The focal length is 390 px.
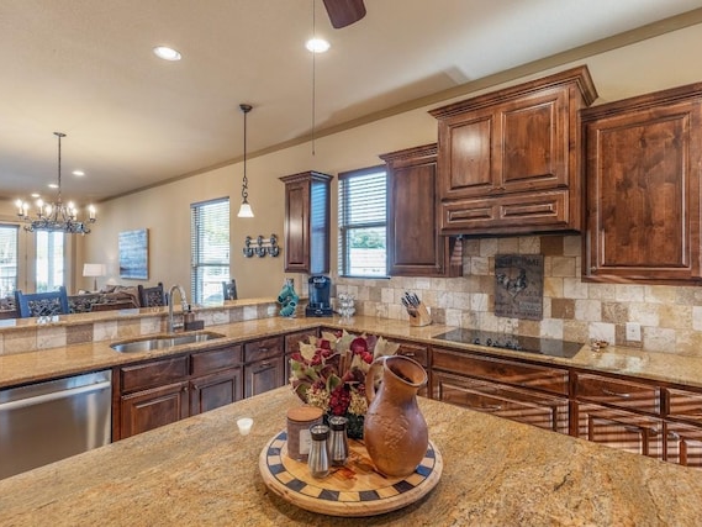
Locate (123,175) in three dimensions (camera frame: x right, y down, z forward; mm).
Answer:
(-3723, -1434, 6297)

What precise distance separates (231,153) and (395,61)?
2.99m

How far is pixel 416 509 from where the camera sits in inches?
34.6

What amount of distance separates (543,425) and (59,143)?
18.8ft

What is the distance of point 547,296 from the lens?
282 cm

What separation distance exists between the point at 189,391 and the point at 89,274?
6.71 meters

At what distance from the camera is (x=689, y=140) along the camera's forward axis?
2108mm

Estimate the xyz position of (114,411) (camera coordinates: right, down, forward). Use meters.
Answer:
(-1.37, 0.86, 2.22)

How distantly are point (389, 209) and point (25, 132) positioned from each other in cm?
416

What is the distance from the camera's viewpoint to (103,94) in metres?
3.35

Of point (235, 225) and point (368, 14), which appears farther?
point (235, 225)

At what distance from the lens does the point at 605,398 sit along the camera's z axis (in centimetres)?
208

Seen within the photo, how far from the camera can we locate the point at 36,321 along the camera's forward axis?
255cm

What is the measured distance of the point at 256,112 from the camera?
3.80 meters

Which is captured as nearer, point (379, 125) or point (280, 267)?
point (379, 125)

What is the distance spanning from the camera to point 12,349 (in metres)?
2.36

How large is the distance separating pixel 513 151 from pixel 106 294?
5511 mm

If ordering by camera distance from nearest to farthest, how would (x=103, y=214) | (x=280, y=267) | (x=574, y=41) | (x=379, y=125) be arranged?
(x=574, y=41) → (x=379, y=125) → (x=280, y=267) → (x=103, y=214)

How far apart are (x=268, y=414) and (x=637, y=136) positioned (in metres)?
2.49

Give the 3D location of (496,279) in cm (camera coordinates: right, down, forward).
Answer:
(114, 13, 304)

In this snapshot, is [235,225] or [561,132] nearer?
[561,132]

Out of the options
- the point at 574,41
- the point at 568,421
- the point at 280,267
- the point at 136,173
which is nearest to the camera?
the point at 568,421

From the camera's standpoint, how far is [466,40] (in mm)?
2603
